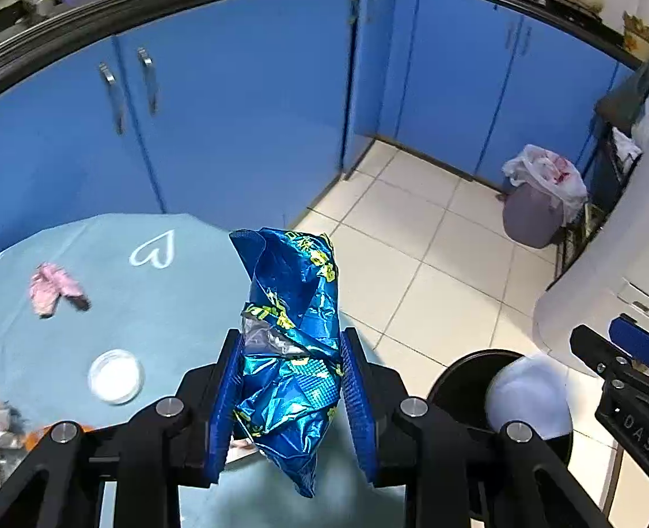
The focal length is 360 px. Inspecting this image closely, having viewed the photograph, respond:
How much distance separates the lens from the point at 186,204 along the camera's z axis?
633mm

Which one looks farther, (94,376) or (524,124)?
(524,124)

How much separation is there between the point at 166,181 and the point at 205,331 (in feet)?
1.308

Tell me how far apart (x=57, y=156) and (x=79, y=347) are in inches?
10.74

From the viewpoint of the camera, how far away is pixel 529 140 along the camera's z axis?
1.136 meters

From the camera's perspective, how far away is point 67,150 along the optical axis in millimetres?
353

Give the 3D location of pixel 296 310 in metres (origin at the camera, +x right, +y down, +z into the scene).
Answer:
(-0.009, 0.015, 0.113)

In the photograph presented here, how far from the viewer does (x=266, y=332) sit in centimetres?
10.7

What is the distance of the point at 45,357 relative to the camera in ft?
0.725

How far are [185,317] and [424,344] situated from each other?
787 millimetres

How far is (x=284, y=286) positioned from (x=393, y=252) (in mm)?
1036

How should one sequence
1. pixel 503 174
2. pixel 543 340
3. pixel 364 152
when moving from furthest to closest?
pixel 364 152
pixel 503 174
pixel 543 340

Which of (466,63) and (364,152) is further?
(364,152)

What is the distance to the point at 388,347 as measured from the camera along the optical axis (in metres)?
0.917

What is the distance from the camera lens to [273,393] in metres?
0.096

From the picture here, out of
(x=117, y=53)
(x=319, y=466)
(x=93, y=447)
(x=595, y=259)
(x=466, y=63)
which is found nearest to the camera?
(x=93, y=447)

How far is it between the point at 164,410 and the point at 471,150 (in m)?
1.480

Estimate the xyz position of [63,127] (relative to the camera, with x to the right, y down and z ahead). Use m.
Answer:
(-0.322, -0.172, 0.332)

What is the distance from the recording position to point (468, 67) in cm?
107.8

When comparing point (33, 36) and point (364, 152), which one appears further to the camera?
point (364, 152)

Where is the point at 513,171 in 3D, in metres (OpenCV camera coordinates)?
(0.675, -0.320, 1.106)

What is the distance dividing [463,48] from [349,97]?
48.3 cm

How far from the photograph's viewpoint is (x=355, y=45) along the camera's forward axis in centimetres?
91.6
